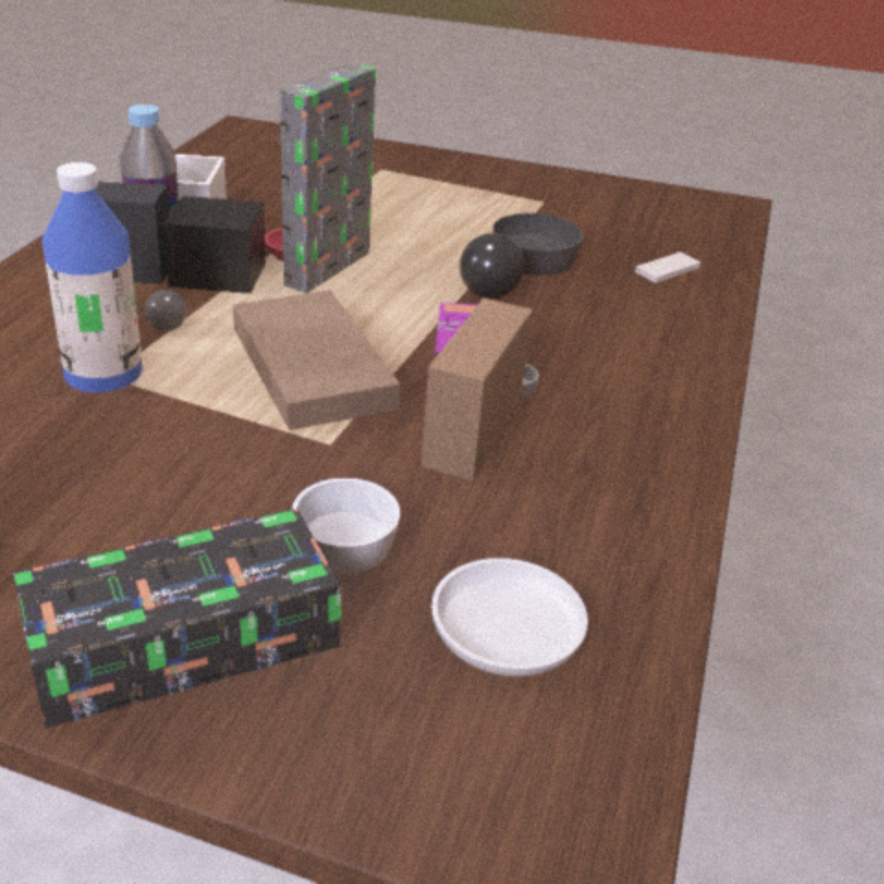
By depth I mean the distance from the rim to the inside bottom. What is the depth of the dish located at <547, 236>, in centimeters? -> 2.4 centimetres
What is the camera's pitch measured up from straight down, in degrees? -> 55°
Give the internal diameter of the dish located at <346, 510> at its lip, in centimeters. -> 7.1 centimetres
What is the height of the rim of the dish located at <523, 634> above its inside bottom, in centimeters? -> 1.3 centimetres
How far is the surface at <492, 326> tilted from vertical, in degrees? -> 90°
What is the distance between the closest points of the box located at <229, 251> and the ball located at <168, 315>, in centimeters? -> 6.6 centimetres
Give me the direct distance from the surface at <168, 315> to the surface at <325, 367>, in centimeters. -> 17.6 centimetres
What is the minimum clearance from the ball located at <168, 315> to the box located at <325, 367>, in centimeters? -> 4.4 centimetres
